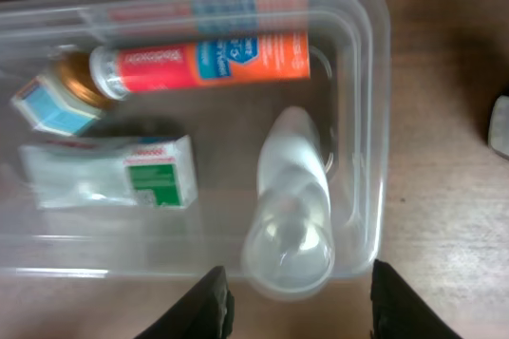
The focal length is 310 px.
Q: Is the container located at [98, 242] located on the left relative to the gripper in this image? (Y/N)
A: Y
Q: How far should I advance the hand so its fingertips are level with the container located at [98, 242] in cm? Roughly is fine. Spell it out.
A: Sixteen centimetres
